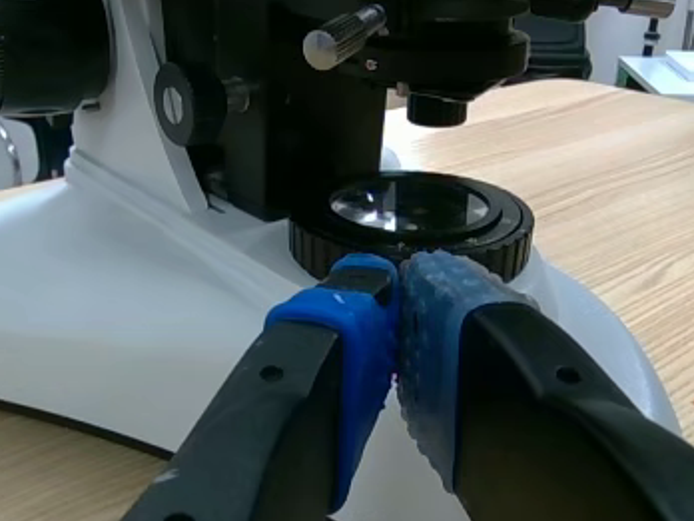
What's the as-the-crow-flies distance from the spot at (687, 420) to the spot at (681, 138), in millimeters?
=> 372 mm
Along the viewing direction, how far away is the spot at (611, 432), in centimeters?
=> 7.8 cm
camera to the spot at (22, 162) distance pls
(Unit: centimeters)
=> 132.1 cm
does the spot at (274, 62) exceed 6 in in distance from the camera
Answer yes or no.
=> Yes
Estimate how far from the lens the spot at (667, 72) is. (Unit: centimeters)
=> 173.5 cm
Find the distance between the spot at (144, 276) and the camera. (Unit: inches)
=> 9.0 in
